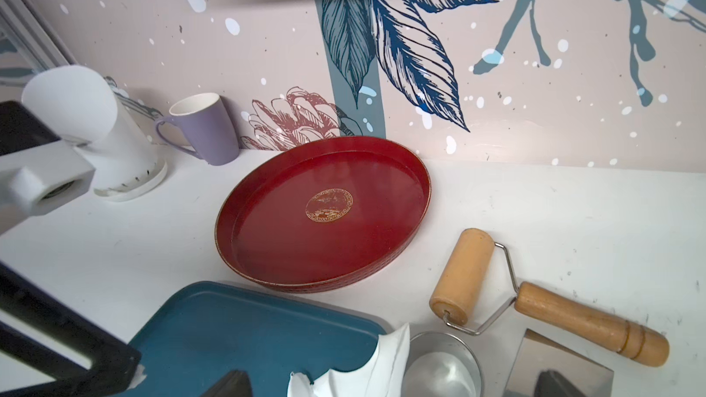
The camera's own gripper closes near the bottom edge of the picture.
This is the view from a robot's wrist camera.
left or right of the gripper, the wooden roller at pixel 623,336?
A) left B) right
B) right
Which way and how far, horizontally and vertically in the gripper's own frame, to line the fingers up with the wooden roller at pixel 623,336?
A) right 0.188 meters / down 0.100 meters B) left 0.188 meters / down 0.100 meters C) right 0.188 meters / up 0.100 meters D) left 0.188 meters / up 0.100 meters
A) right 0.188 meters / down 0.100 meters
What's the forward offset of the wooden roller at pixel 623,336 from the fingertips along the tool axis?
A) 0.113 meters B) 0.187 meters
A) 0.113 meters
